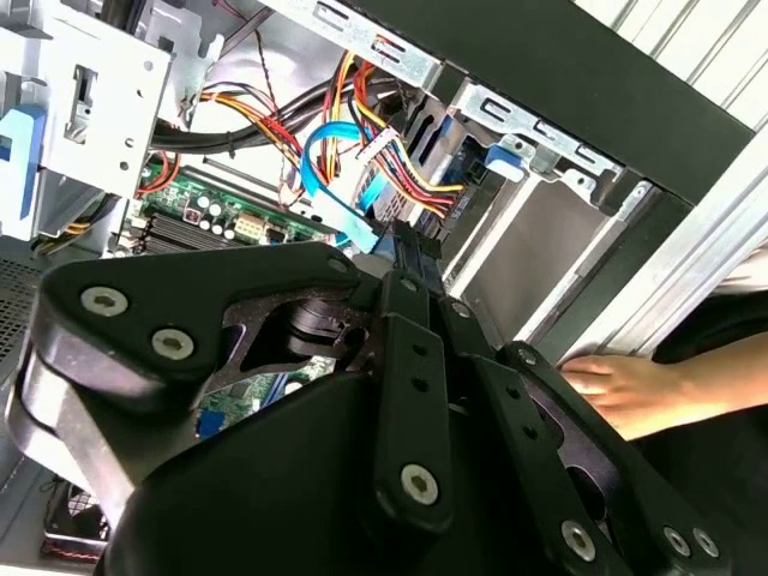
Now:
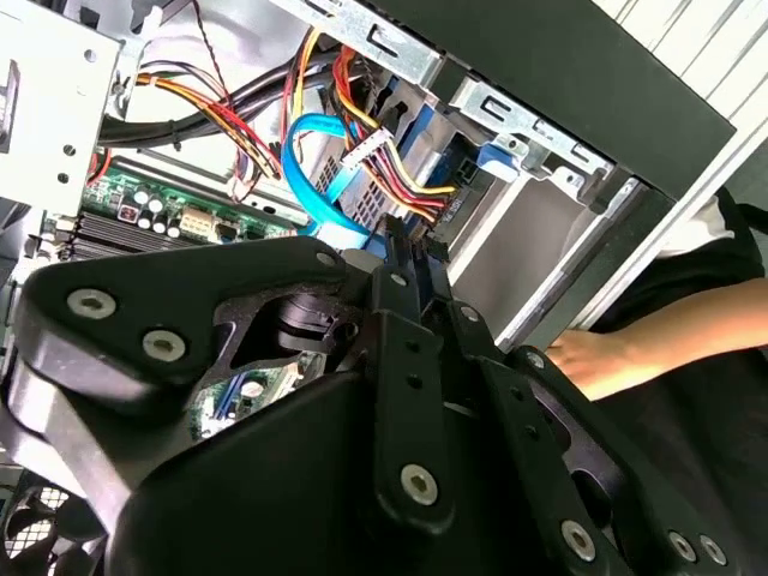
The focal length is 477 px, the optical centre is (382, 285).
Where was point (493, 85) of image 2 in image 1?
[491, 88]
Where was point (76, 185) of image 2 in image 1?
[133, 173]
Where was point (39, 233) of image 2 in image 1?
[119, 230]
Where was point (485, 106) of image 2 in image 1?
[484, 107]
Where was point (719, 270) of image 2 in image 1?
out of view
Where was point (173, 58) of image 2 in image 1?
[236, 80]
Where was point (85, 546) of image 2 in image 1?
hidden
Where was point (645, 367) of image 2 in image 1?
[702, 405]
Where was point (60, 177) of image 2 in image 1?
[122, 165]
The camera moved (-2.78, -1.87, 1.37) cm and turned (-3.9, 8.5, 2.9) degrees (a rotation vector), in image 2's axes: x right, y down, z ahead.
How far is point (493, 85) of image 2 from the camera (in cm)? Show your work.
Same point in image 1: (491, 88)
Lens distortion: small
Corrected for the turn = (491, 88) rotated by (3.9, -8.5, -2.9) degrees = (410, 50)
Disparity in x = 410 - 493 = -83 px
Pixels from centre = 410 - 382 = 28 px
Depth = (focal length · move right - pixels from centre · move ahead) / disparity = (477 · (-2.78) - 28 · 1.37) / (-83) = (-1326.06 - 38.36) / (-83) = -1364.42 / (-83) = 16.4 cm
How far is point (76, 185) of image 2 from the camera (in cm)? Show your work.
Same point in image 1: (133, 173)
Lens distortion: small
Corrected for the turn = (133, 173) rotated by (3.9, -8.5, -2.9) degrees = (21, 141)
Disparity in x = 21 - 76 = -55 px
Pixels from centre = 21 - 382 = -361 px
Depth = (focal length · move right - pixels from centre · move ahead) / disparity = (477 · (-2.78) - (-361) · 1.37) / (-55) = (-1326.06 - (-494.57)) / (-55) = -831.49 / (-55) = 15.1 cm
